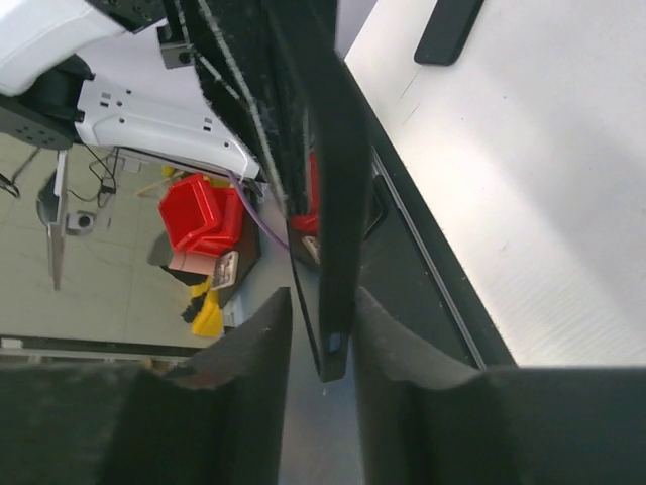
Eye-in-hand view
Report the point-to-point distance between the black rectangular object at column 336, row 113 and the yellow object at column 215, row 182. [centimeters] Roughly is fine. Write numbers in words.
Eighty-four centimetres
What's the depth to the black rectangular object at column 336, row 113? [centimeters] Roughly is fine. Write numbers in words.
Seven centimetres
